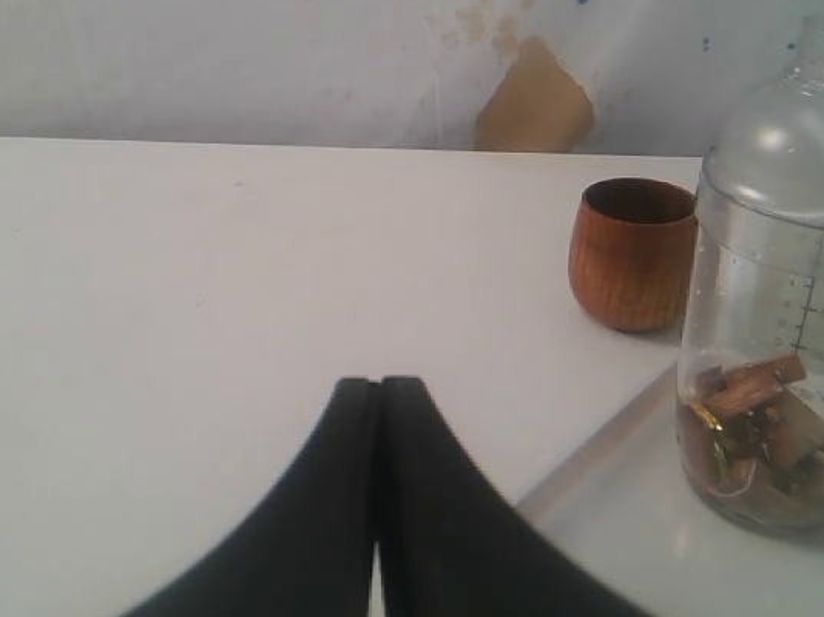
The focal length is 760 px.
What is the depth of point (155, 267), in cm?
54.0
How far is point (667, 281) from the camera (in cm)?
43.0
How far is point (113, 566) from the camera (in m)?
0.319
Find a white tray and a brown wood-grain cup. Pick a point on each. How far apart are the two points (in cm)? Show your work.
White tray: at (614, 528), depth ≈ 33.0 cm
Brown wood-grain cup: at (634, 253), depth ≈ 42.6 cm
Gap across the image ≈ 12.2 cm
Depth gap = 42.6 - 33.0 = 9.6 cm
Distance = √(gap across the image² + depth gap²) = √(12.2² + 9.6²) = 15.5 cm
